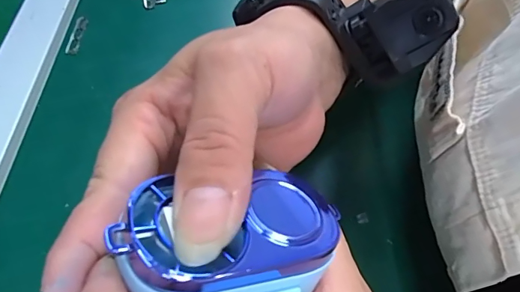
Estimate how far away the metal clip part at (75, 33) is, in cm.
34.9
